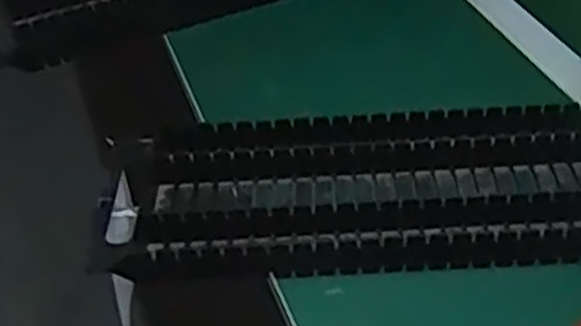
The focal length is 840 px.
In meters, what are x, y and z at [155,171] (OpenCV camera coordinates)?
(-0.102, 0.006, 0.641)

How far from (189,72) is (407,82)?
250mm

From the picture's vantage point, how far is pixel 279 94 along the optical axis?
925 millimetres

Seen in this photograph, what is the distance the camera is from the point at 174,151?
0.646m

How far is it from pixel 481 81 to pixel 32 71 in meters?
0.483

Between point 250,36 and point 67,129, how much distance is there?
242 millimetres

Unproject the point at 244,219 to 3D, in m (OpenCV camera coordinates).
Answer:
(-0.032, 0.039, 0.584)

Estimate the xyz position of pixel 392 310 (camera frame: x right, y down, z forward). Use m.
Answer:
(0.067, 0.097, 0.550)

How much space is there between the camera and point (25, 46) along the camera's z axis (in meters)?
0.751

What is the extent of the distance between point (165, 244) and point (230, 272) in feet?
0.167

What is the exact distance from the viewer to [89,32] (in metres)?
0.761

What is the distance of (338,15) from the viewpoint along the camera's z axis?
0.901m

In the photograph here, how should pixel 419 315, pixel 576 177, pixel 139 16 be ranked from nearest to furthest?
pixel 419 315 < pixel 576 177 < pixel 139 16

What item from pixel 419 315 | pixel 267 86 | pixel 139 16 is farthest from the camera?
pixel 267 86

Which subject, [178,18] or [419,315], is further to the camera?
[178,18]

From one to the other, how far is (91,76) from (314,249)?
38.8 centimetres

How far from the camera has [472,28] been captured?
0.919 meters

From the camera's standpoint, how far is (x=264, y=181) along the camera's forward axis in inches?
25.17

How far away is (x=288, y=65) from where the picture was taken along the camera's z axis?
0.909m

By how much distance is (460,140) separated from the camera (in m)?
0.629

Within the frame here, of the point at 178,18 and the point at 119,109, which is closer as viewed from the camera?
the point at 178,18

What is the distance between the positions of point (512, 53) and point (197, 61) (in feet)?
1.149

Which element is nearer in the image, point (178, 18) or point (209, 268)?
point (209, 268)
